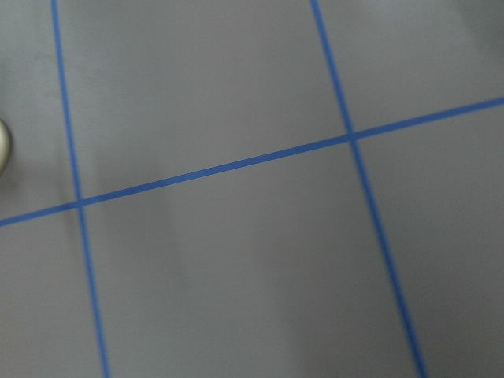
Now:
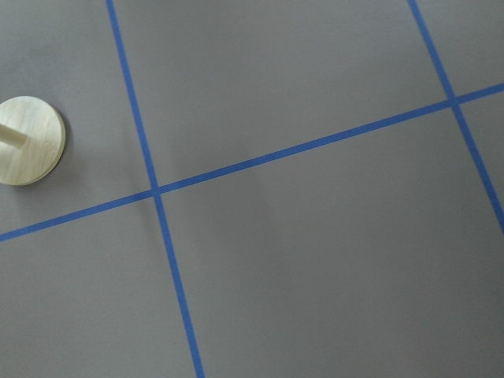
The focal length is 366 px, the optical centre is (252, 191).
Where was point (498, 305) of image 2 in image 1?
[315, 352]
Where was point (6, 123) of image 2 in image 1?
out of view
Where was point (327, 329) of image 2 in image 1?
[159, 350]
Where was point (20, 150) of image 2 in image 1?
out of view
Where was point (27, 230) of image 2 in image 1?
out of view
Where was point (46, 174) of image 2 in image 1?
out of view
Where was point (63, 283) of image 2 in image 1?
out of view
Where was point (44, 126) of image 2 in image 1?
out of view
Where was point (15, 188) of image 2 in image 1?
out of view
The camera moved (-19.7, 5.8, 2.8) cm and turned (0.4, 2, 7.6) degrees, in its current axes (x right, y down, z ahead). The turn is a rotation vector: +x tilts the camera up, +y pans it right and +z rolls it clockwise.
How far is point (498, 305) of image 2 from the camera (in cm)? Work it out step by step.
Match in image 1: (315, 352)
Lens distortion: small
Without the rotation = (315, 352) rotated by (-0.4, -2, -7.6) degrees = (323, 345)
Disparity in x = 323 − 498 = -175 px
Pixels from centre = 323 − 252 = 71 px
Depth = (focal length × move right − pixels from centre × move ahead) ÷ disparity = (366 × (-19.7) − 71 × 2.8) ÷ (-175) = (-7210.2 − 198.8) ÷ (-175) = -7409 ÷ (-175) = 42.3 cm
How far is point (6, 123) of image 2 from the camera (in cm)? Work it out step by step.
Match in image 1: out of view, so can't triangulate
Depth ≈ 51.1 cm
